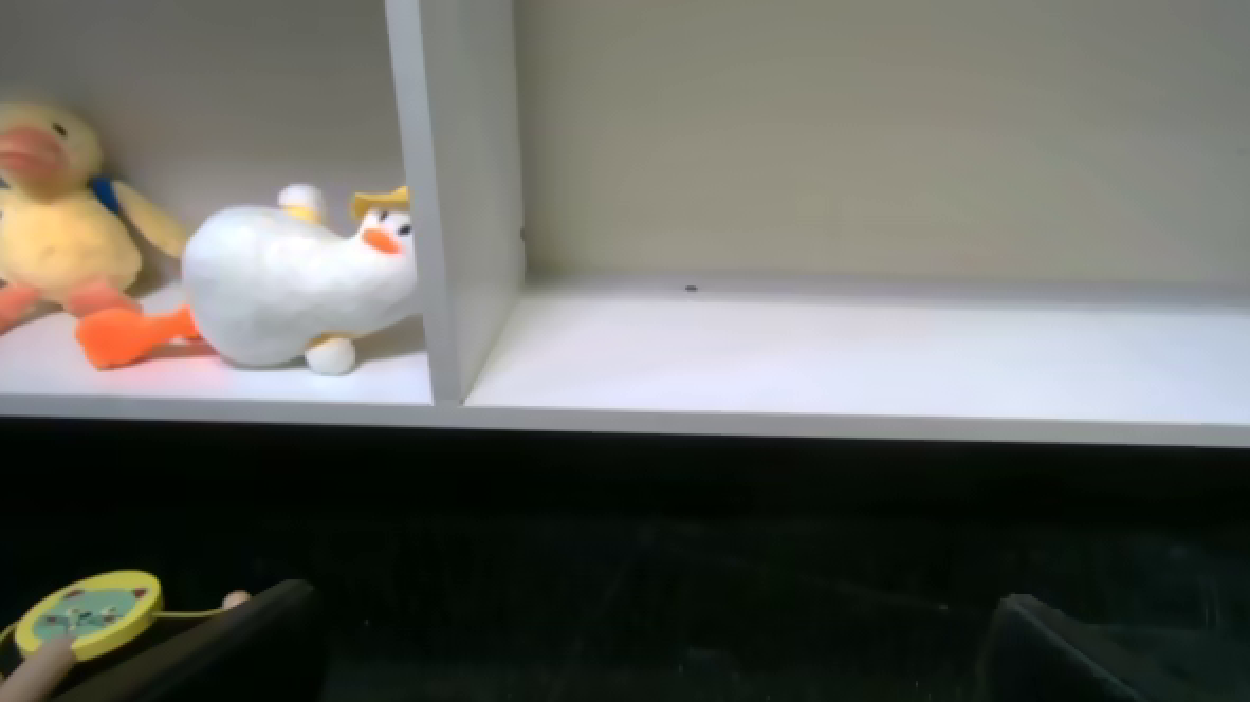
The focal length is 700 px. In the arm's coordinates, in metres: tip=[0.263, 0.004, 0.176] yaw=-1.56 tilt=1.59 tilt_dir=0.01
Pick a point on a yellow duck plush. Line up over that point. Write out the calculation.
Yellow duck plush: pixel (64, 250)
Spot straight below the gripper: below the image
Error right in the image: about -0.324 m
Error up in the image: about 0.282 m
Image right, in the arm's axes = (cos(yaw), sin(yaw)) = (cos(-1.56), sin(-1.56)) = (0.011, -1.000)
Image up, in the arm's axes = (-sin(yaw), cos(yaw)) = (1.000, 0.011)
Move = error right * image right + error up * image up = -0.324 * (0.011, -1.000) + 0.282 * (1.000, 0.011) = (0.278, 0.327) m
New position = tip + move = (0.263, 0.004) + (0.278, 0.327) = (0.541, 0.331) m
Length of the move = sqrt(0.278^2 + 0.327^2) = 0.429 m
Lined up to begin with (within 0.02 m)? 0.429 >= 0.02, so no
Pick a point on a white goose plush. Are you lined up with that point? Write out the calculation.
White goose plush: pixel (295, 288)
Spot straight below the gripper: below the image
Error right in the image: about -0.171 m
Error up in the image: about 0.226 m
Image right, in the arm's axes = (cos(yaw), sin(yaw)) = (cos(-1.56), sin(-1.56)) = (0.011, -1.000)
Image up, in the arm's axes = (-sin(yaw), cos(yaw)) = (1.000, 0.011)
Move = error right * image right + error up * image up = -0.171 * (0.011, -1.000) + 0.226 * (1.000, 0.011) = (0.224, 0.173) m
New position = tip + move = (0.263, 0.004) + (0.224, 0.173) = (0.487, 0.177) m
Length of the move = sqrt(0.224^2 + 0.173^2) = 0.283 m
Lined up (within 0.02 m)? 0.283 >= 0.02, so no
